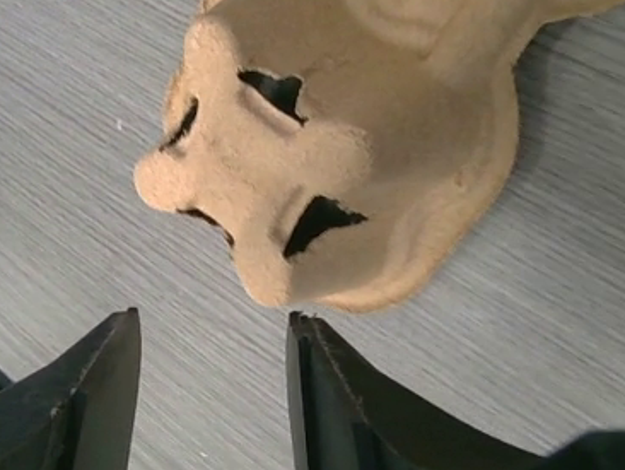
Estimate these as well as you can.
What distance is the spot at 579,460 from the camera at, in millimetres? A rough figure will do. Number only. 38
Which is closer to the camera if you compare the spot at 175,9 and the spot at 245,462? spot at 175,9
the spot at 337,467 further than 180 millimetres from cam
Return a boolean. false
